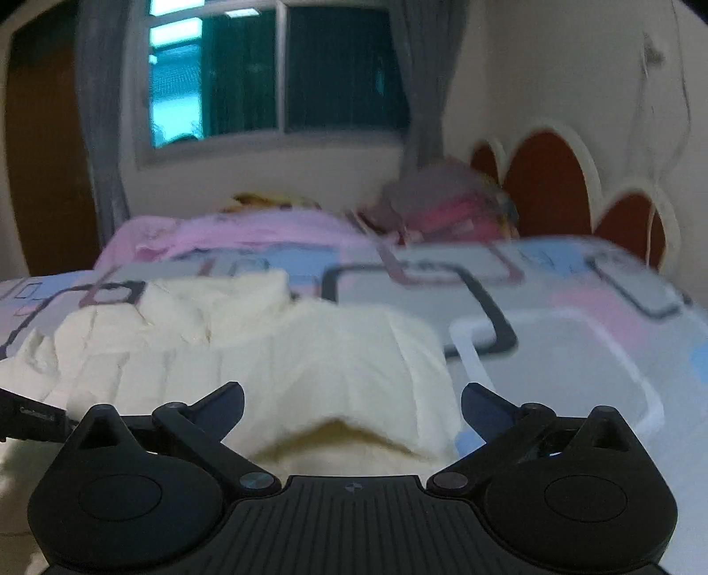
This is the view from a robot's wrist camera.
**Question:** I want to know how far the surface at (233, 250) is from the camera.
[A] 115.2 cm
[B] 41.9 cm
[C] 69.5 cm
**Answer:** [C]

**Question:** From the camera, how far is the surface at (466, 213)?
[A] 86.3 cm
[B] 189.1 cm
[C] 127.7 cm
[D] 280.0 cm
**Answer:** [C]

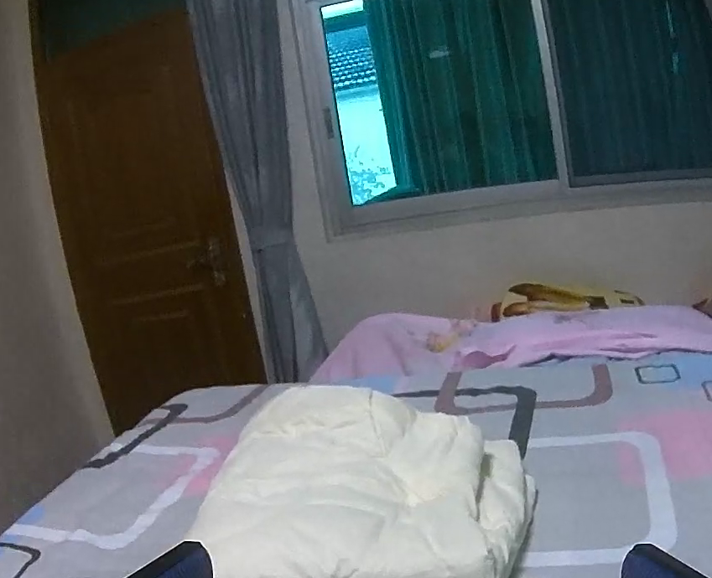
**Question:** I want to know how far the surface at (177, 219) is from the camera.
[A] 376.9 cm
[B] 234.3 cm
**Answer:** [B]

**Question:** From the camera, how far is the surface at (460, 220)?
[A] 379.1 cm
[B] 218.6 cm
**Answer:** [B]

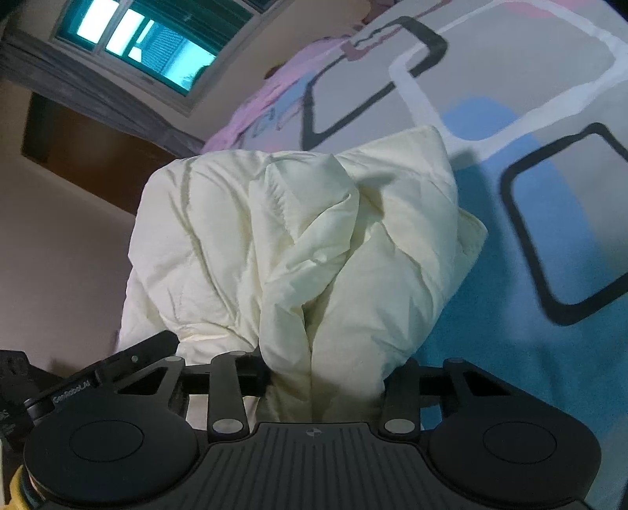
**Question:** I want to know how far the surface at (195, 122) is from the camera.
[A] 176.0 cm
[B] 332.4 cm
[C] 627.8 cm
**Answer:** [A]

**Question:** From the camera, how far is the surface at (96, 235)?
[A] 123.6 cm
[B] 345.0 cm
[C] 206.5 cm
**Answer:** [C]

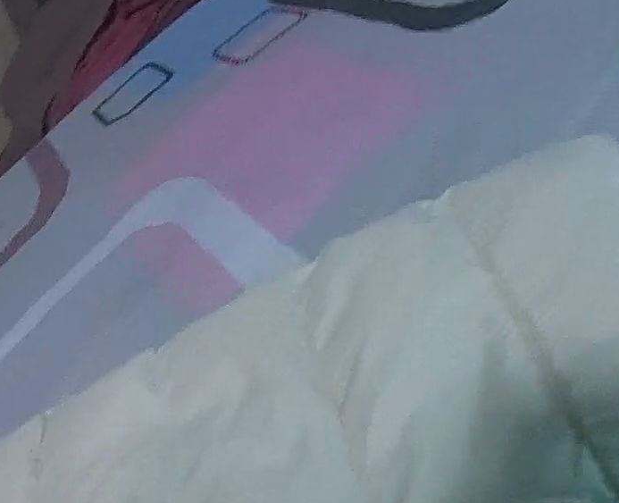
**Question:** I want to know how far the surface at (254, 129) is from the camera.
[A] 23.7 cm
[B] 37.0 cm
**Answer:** [B]

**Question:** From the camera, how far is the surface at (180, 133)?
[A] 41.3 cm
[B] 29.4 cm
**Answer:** [A]

